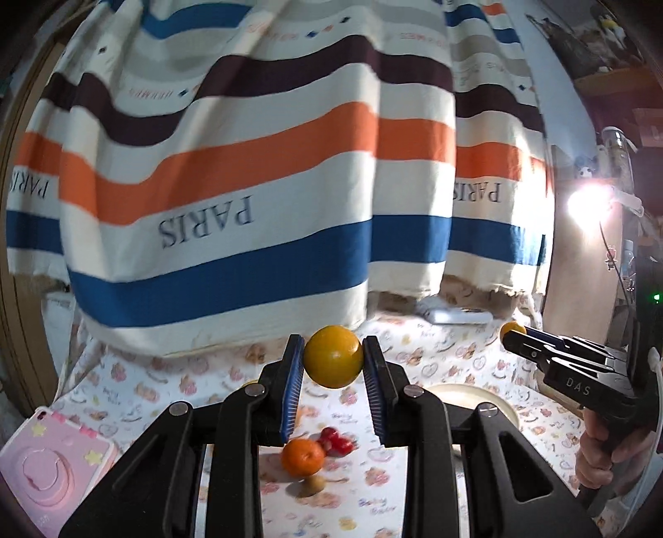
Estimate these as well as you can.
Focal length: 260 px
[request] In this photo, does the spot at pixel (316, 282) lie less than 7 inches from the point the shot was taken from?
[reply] nope
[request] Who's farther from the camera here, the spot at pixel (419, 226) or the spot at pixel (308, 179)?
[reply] spot at pixel (419, 226)
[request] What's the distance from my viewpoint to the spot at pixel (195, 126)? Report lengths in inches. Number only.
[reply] 8.9
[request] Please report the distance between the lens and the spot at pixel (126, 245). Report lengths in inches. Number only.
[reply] 9.6
